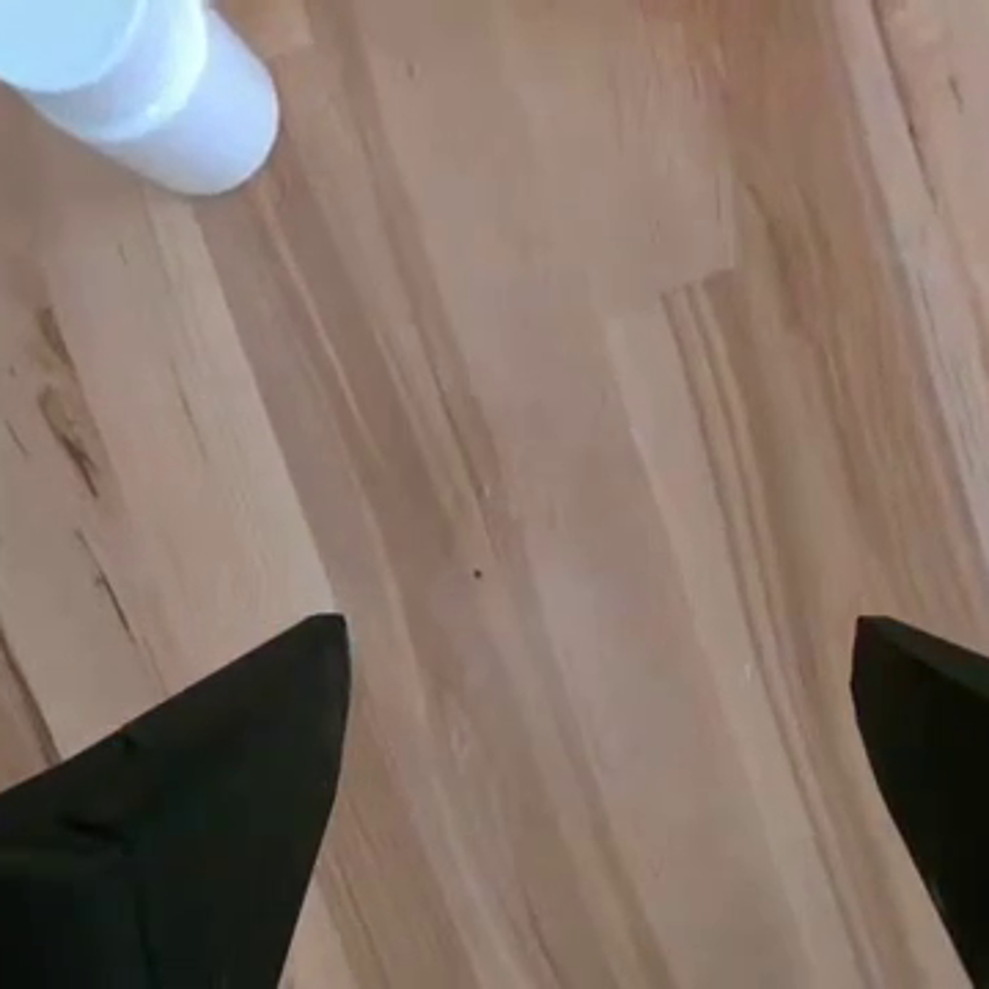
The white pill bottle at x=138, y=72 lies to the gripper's left.
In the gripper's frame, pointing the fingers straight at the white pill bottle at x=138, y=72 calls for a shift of 8.2 cm to the left and 7.2 cm up.
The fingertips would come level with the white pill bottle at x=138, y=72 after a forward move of 8.2 cm.
